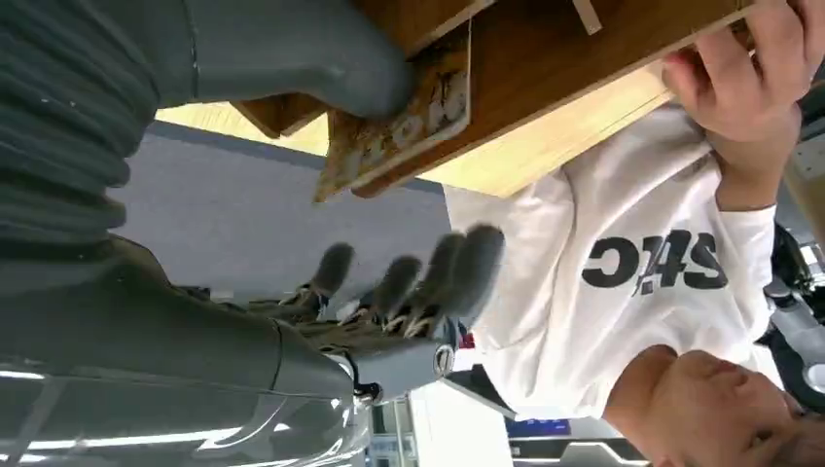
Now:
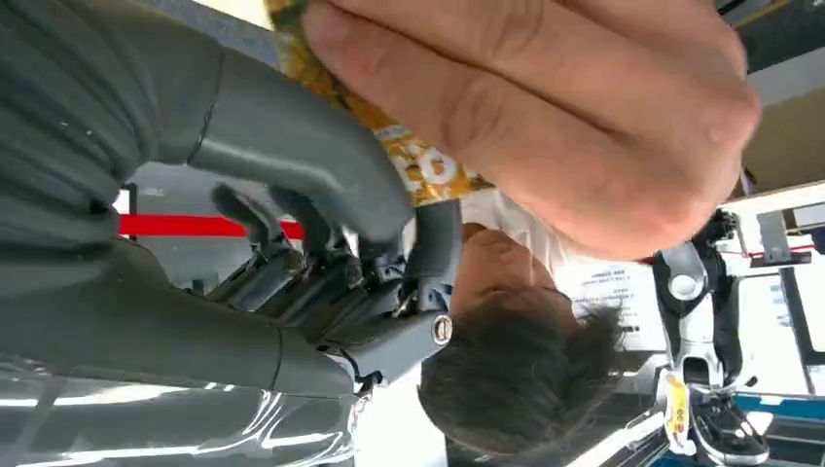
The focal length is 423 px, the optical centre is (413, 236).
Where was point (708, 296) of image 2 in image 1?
out of view
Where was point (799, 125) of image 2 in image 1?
out of view
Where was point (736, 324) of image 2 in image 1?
out of view
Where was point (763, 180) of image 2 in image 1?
out of view
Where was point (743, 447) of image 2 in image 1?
out of view
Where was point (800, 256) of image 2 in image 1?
out of view
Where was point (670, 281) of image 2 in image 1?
[805, 371]
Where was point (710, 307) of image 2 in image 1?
out of view
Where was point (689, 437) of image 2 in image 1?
out of view
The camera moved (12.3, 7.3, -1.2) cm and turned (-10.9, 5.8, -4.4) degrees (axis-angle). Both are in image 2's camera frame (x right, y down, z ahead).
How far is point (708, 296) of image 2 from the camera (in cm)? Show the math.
In image 1: out of view, so can't triangulate
Depth ≈ 134.1 cm
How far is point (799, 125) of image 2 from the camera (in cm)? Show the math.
In image 1: out of view, so can't triangulate
Depth ≈ 189.4 cm
